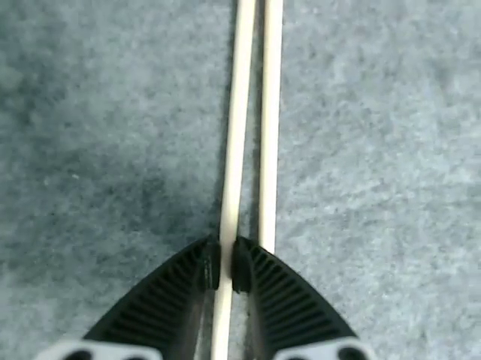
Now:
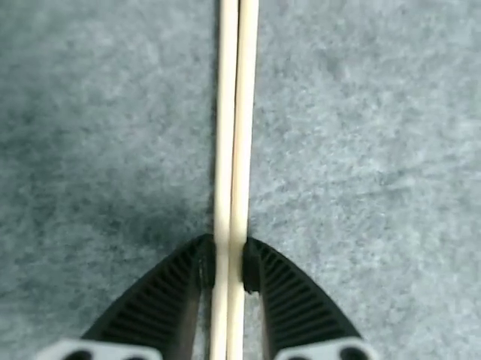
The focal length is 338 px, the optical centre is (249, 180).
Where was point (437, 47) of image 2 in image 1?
out of view
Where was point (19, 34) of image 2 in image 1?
[150, 12]
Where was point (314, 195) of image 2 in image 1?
[405, 197]
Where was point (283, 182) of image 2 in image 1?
[378, 182]
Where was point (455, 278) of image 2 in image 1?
out of view
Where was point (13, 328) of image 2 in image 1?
[104, 298]
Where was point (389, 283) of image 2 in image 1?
[464, 289]
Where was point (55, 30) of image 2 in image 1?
[185, 13]
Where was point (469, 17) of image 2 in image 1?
out of view
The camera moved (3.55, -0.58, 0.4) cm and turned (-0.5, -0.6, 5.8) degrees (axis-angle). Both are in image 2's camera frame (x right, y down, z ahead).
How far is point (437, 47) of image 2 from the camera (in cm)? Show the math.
In image 1: out of view, so can't triangulate
Depth ~ 11.8 cm
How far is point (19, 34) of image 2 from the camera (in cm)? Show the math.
In image 1: (150, 12)
Lens distortion: small
Without the rotation = (150, 12) rotated by (0.5, 0.6, -5.8) degrees = (137, 20)
Disparity in x = 137 - 19 = 118 px
Pixels from centre = 137 - 249 = -112 px
Depth = (focal length * move right - pixels from centre * move ahead) / disparity = (338 * 3.55 - (-112) * 0.4) / 118 = (1199.9 - (-44.8)) / 118 = 1244.7 / 118 = 10.5 cm
